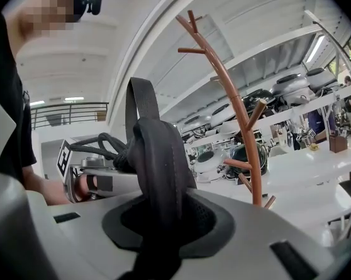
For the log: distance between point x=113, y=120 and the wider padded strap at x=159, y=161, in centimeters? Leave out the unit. 303.1
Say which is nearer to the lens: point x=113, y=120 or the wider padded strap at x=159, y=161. wider padded strap at x=159, y=161
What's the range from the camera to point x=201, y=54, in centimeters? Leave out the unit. 149.0
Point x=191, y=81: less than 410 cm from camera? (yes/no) Yes
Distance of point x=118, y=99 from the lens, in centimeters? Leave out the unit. 194.3
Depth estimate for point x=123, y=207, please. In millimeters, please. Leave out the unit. 57
